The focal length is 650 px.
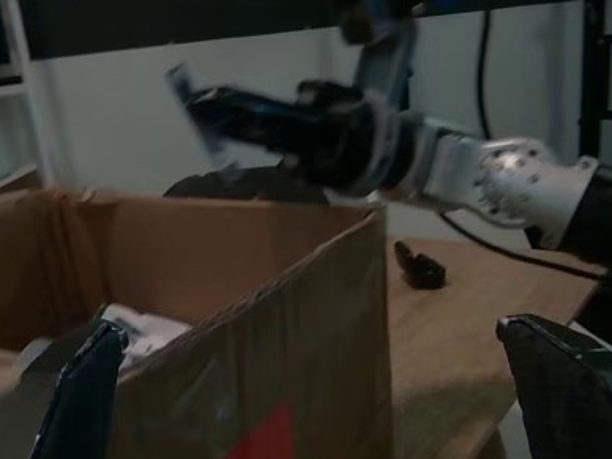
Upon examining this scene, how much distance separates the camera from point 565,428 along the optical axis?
3.55 inches

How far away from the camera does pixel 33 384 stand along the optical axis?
80 millimetres

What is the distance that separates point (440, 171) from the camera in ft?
1.342

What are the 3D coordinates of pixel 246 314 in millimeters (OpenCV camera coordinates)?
(-23, 34, 251)

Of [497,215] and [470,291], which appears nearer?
[497,215]

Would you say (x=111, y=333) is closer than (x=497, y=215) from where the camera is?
Yes

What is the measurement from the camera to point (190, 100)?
1.182 feet

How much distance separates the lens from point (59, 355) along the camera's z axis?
3.47 inches

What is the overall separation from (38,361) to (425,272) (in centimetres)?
69.4

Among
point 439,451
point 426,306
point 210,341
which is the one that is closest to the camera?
point 210,341

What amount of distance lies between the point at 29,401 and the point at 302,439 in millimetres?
245

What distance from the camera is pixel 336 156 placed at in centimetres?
38.2

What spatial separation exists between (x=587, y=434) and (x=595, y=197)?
1.086 feet

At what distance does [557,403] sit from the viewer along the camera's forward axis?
93mm

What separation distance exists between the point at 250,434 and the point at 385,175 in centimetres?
19.5

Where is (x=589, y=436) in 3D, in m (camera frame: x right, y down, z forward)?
(0.036, 0.026, 0.084)

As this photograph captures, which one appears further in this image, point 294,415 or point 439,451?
point 439,451

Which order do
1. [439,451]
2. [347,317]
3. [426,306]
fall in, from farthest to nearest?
[426,306] > [439,451] > [347,317]

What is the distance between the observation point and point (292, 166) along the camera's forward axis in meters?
0.396

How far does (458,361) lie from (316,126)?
0.987 feet

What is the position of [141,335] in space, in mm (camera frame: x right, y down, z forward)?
(-122, 79, 465)

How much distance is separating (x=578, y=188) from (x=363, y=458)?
0.658 feet

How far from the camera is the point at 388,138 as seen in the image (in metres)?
0.391
